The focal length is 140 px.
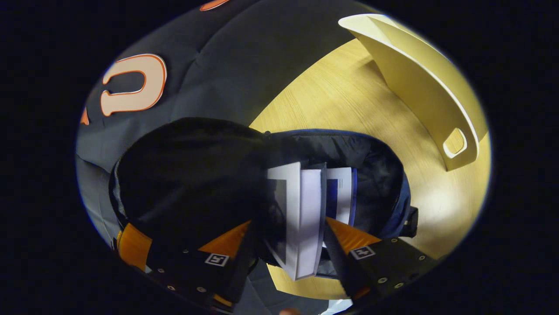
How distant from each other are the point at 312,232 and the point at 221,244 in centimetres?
8.1

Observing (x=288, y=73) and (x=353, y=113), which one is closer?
(x=353, y=113)

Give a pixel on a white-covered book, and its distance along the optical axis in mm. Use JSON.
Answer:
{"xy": [301, 218], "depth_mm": 111}

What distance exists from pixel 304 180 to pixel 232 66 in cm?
41.8

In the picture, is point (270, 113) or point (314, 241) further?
point (270, 113)

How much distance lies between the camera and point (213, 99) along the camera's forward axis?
15.00 inches

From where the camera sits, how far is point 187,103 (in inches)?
13.42

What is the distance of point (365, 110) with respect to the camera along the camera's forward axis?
0.772 feet

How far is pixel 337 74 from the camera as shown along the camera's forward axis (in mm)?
285

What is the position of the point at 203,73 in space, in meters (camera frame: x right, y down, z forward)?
(-0.222, -0.284, 0.279)

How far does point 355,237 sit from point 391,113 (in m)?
0.255

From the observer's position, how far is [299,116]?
37.0 cm

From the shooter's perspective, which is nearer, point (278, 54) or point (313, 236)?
point (313, 236)

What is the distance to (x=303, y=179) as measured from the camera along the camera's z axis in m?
0.117

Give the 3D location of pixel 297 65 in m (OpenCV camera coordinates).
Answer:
(0.057, -0.374, 0.376)

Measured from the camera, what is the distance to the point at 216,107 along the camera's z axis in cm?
41.1

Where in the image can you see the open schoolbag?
[384, 175]

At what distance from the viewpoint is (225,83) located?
34.8 cm

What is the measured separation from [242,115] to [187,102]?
0.218 metres
